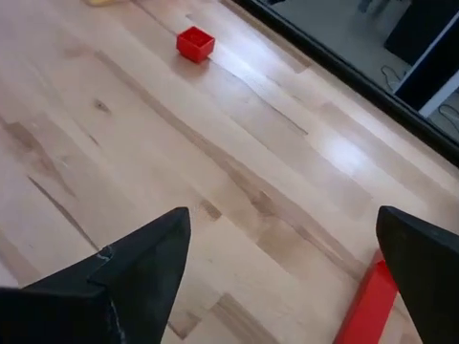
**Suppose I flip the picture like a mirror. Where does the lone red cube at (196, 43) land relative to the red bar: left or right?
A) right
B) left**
A)

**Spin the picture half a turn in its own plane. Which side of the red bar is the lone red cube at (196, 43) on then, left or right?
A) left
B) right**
B)

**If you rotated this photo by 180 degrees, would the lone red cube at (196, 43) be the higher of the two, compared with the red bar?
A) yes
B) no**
B)

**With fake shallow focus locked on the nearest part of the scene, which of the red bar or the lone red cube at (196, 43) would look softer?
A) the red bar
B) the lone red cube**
B)

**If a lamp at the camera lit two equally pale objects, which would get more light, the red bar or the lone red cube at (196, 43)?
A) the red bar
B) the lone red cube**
A)

